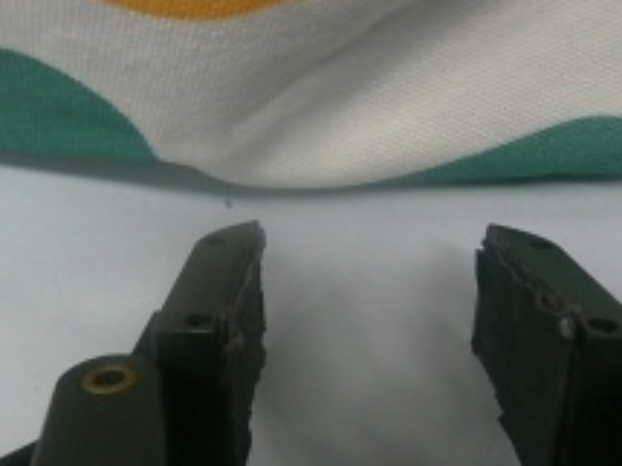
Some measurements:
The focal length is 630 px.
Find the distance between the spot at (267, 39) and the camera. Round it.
Somewhere near 10 cm.
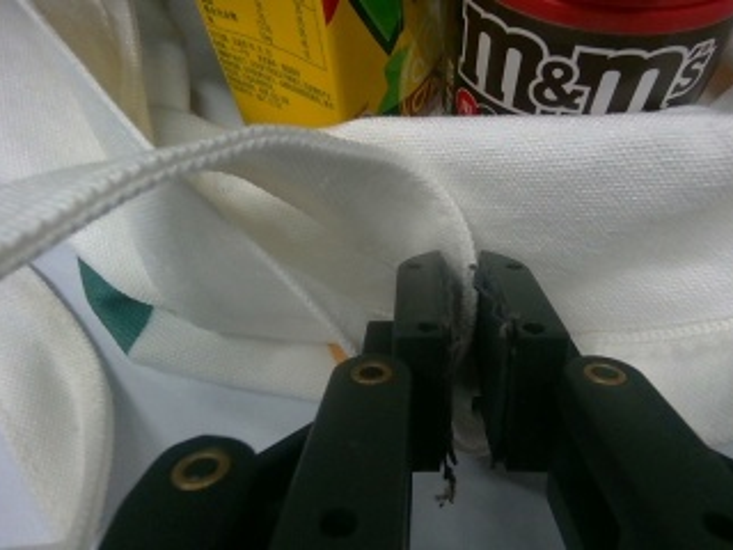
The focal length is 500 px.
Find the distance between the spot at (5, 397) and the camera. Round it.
Somewhere near 12 cm.
